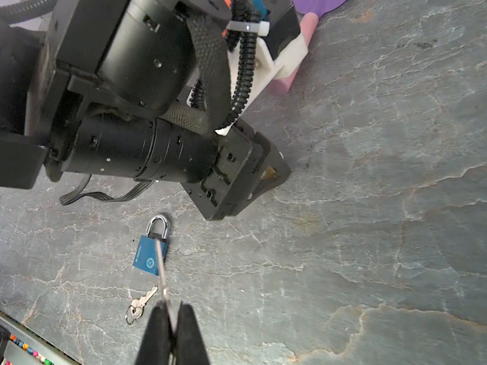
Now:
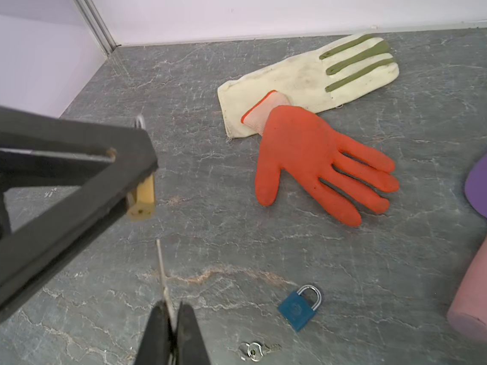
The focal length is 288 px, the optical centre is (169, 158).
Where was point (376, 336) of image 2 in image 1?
hidden
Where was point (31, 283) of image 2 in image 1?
moved
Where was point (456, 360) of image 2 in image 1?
[282, 116]
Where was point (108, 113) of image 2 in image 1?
hidden
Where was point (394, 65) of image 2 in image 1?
out of view
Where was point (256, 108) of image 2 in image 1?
hidden
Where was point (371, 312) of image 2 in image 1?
hidden
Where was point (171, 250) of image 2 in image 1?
hidden
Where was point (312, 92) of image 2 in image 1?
out of view
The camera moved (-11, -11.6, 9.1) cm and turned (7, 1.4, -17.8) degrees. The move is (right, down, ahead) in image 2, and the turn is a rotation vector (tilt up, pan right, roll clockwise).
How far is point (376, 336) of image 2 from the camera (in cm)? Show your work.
In image 1: hidden, so can't triangulate
Depth by eye ≈ 25.3 cm
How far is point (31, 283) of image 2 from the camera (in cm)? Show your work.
In image 1: it moved, so can't triangulate
Depth by eye ≈ 9.3 cm
